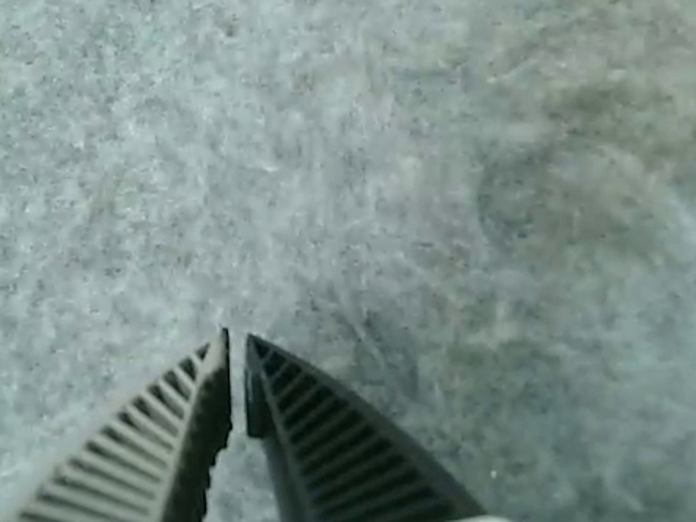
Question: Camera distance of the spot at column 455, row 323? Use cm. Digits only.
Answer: 15.5

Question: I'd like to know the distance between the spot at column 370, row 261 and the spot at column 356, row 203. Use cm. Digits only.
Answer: 1.5

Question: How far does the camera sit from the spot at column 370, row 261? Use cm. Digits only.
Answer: 15.9

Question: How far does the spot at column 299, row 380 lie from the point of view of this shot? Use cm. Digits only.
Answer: 11.4

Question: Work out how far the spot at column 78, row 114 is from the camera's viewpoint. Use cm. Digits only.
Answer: 17.1

